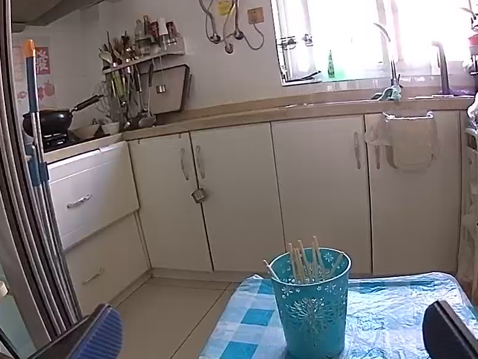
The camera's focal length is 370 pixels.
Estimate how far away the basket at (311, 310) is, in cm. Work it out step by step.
Real span ≈ 10.7 cm
Edges: (277, 306), (346, 303)
Apparent span = √((346 − 277)² + (306 − 303)²) = 69 px
Distance from the camera = focal length × real span ÷ apparent span = 370 × 10.7 ÷ 69 = 57.4 cm
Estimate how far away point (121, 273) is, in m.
1.64
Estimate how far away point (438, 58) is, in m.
1.54
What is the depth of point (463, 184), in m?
1.29
